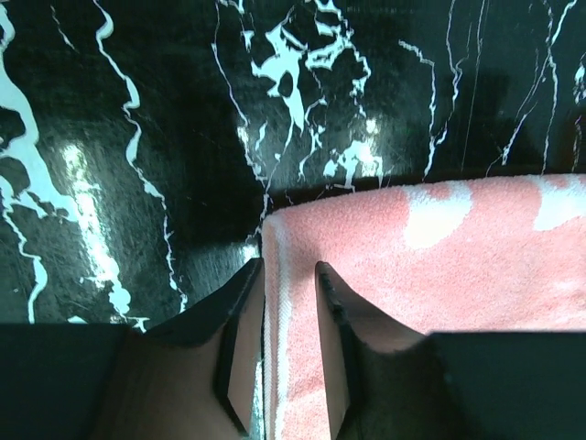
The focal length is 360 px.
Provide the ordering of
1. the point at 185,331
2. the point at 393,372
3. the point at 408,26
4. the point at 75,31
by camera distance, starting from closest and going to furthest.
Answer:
the point at 393,372 → the point at 185,331 → the point at 75,31 → the point at 408,26

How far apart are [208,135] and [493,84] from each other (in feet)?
0.462

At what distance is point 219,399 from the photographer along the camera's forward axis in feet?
0.217

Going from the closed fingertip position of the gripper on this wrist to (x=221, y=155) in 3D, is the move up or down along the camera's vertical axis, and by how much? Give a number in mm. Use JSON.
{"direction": "up", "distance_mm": 47}

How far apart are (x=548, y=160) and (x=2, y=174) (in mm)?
264

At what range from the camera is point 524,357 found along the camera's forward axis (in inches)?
1.30

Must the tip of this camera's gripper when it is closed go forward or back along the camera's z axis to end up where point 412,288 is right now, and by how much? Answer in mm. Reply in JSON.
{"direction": "forward", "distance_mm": 41}

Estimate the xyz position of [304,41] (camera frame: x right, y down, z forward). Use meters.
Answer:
(0.004, -0.072, 0.141)

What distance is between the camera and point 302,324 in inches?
6.78

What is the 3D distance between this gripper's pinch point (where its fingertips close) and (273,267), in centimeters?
0.9

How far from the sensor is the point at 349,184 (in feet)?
0.558

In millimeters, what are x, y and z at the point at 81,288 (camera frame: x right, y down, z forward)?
(-89, 27, 149)

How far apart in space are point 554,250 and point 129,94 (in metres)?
0.242

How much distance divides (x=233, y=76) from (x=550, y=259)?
213 mm

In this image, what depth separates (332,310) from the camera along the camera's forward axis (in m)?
0.091

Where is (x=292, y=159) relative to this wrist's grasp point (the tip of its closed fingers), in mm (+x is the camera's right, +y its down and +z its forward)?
(1, -47, 8)

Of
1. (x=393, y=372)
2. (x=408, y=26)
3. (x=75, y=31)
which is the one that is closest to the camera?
(x=393, y=372)

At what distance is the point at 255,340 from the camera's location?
11.3cm

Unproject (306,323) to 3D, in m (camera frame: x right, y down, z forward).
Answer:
(0.006, 0.048, 0.173)

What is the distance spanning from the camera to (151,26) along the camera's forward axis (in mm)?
124

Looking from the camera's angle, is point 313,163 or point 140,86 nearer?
point 140,86

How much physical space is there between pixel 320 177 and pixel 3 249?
130mm

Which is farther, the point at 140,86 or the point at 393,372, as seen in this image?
the point at 140,86

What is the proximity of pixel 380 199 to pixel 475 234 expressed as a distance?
62 mm

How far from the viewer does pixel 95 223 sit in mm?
141

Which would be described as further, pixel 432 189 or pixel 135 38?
pixel 432 189

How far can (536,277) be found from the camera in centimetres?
22.0
